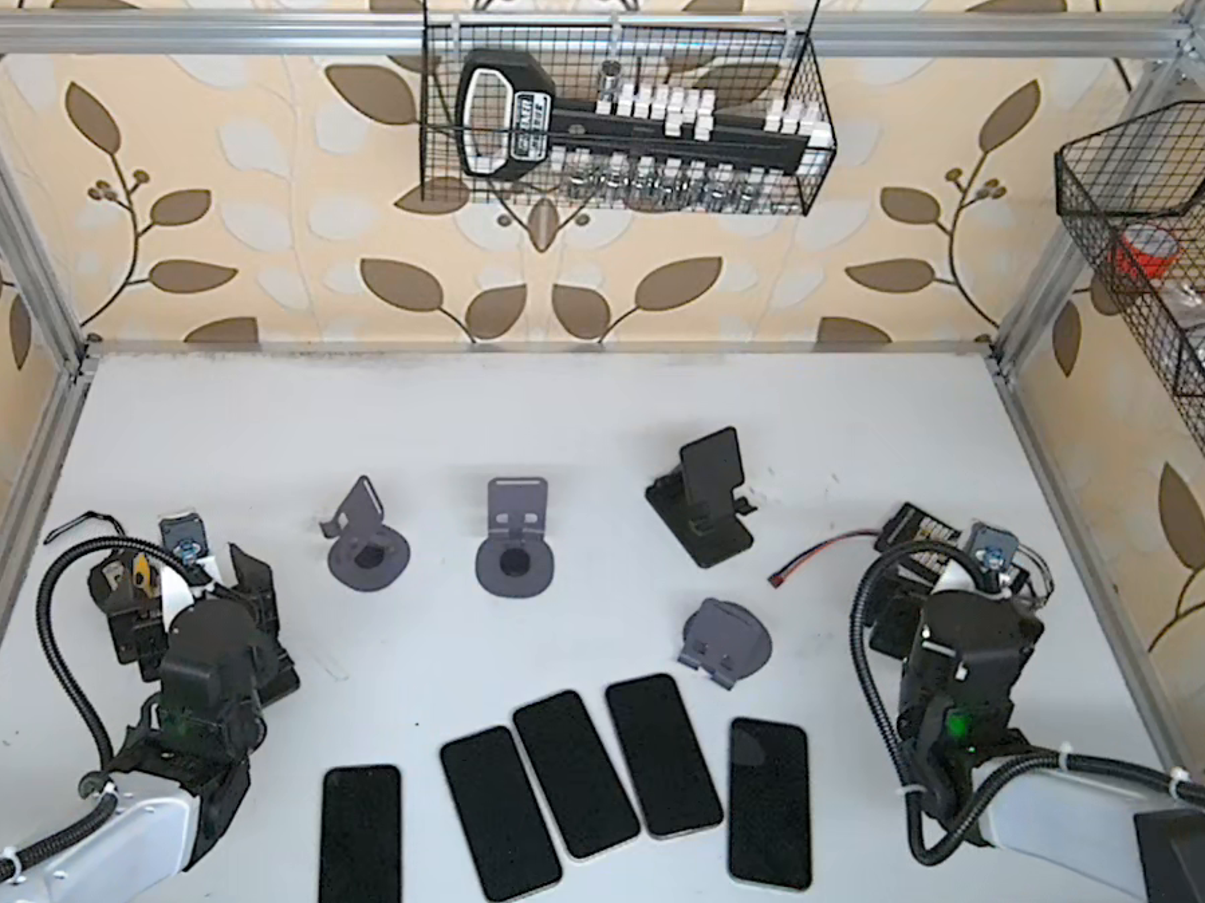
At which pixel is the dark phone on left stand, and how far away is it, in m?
(511, 839), 0.852 m
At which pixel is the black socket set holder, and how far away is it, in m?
(510, 113), 0.851 m
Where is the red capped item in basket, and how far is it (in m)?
(1145, 251), 0.891 m
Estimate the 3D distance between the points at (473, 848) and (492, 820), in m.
0.029
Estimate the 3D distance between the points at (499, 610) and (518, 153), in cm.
44.4
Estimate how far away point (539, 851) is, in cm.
84.5
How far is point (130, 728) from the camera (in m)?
0.698
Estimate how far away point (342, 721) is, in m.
0.963
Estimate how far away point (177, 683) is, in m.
0.658
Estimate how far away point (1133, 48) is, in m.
0.946
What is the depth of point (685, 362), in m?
1.221
